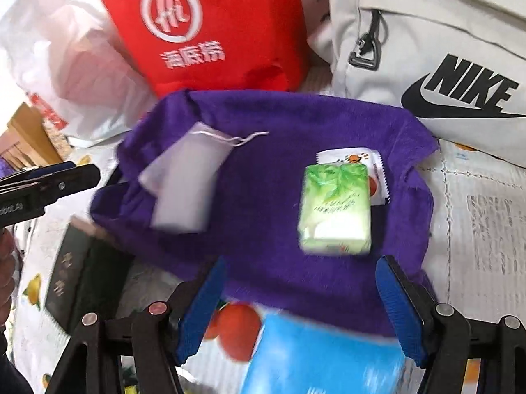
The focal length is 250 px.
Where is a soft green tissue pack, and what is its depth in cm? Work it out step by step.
Position in the image: (336, 214)
Endpoints: (300, 210), (370, 208)
Apparent size = sqrt((370 - 300)^2 + (210 - 208)^2) = 70 px
Physical size ≈ 5.6 cm
Depth = focal length * physical size / apparent size = 250 * 5.6 / 70 = 20.0 cm
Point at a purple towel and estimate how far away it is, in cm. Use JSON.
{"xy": [253, 219], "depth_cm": 22.9}
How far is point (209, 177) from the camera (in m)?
0.257
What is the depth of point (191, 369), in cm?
16.8
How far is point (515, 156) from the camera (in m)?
0.208
